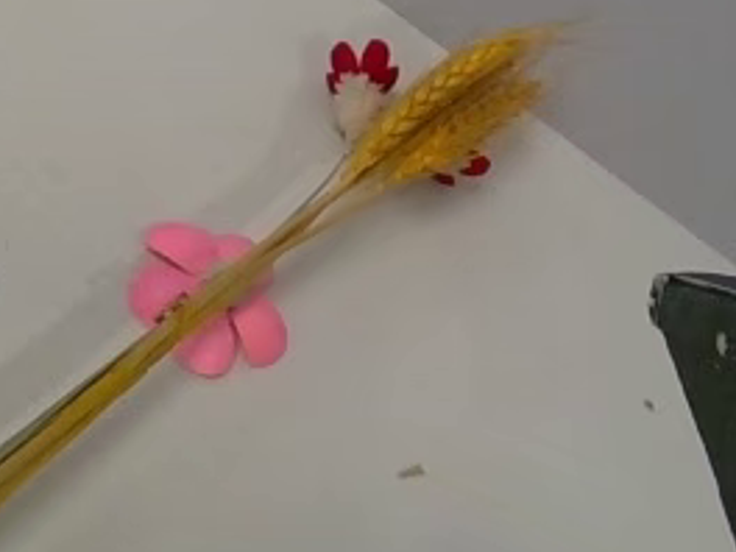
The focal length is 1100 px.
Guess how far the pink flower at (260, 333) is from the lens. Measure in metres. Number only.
0.296
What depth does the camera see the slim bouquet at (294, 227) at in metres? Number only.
0.324
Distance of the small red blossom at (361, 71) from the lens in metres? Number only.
0.369
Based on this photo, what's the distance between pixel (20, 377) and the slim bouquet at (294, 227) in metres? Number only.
0.100
